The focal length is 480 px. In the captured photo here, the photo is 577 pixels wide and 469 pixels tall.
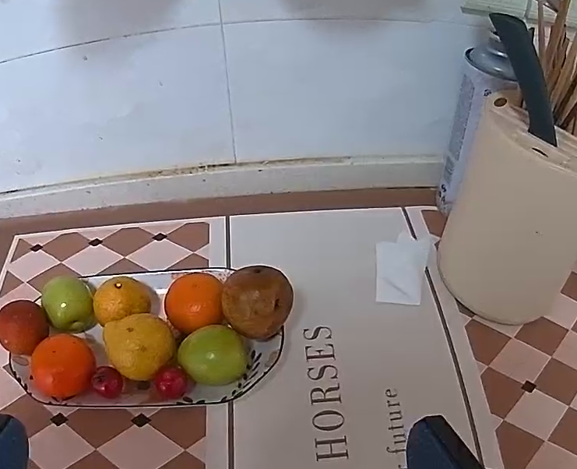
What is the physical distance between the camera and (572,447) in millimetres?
382

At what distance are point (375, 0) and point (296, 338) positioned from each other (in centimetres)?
36.7

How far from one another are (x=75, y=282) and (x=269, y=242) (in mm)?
229

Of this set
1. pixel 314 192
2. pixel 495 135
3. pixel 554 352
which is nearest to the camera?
pixel 495 135

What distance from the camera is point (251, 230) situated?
0.58 metres

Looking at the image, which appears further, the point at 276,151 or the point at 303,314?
the point at 276,151

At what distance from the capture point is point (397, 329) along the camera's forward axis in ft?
1.59

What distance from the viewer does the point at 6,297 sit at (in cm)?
50.2

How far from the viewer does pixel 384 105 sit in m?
0.57

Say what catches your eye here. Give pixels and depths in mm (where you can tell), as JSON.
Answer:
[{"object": "tissue", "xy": [402, 273], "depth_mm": 513}, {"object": "spray can", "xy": [469, 121]}, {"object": "cream utensil holder", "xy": [523, 215], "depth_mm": 400}]

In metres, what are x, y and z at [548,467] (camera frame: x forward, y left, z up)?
(0.370, -0.257, -0.208)

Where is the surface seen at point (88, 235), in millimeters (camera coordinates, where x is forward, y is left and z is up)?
(578, 254, 2)

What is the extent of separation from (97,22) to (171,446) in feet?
1.42

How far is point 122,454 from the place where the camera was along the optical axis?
1.242 ft

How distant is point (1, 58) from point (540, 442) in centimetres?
69.4

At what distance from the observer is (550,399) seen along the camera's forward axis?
0.42m

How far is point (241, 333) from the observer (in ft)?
1.39

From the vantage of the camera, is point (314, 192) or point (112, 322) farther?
point (314, 192)
